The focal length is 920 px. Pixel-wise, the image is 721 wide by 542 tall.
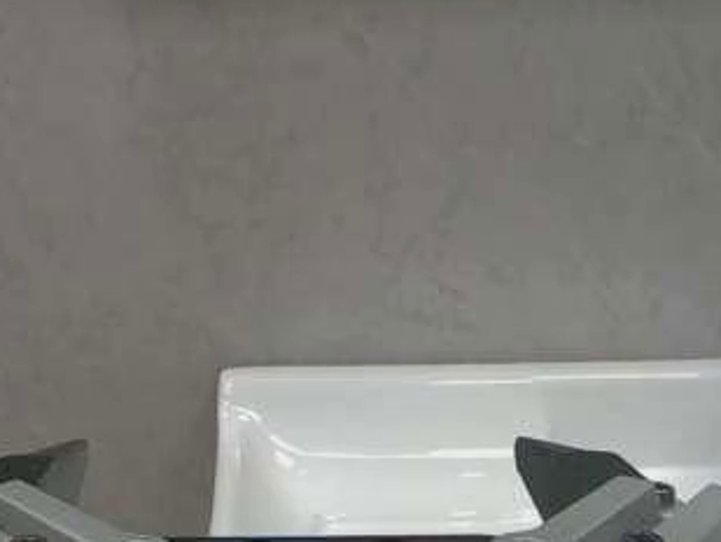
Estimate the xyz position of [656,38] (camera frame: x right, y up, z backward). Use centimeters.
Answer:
(18.1, 14.3, -58.5)

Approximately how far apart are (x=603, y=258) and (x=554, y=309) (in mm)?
46

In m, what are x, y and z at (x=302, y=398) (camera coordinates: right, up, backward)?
(-0.039, -0.082, -0.601)

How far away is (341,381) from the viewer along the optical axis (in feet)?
1.99

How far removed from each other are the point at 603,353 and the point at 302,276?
211 millimetres

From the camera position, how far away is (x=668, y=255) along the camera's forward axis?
627 millimetres

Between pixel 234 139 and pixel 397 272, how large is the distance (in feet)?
0.45

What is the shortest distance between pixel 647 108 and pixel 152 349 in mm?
355

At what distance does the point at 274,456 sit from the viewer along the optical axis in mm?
583

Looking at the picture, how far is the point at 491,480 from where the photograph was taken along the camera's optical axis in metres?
0.60

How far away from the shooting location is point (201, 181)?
0.58 metres

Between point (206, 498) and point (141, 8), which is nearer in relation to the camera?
point (141, 8)

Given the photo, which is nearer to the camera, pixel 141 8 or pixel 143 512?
pixel 141 8

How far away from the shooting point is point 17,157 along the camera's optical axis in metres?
0.57

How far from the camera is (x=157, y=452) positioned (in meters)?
0.63

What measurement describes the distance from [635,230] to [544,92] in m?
0.11

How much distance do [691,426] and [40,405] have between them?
436 millimetres

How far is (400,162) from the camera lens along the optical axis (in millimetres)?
591

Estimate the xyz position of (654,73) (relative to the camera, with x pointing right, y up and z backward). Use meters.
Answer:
(0.181, 0.123, -0.591)

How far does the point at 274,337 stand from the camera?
2.023 ft
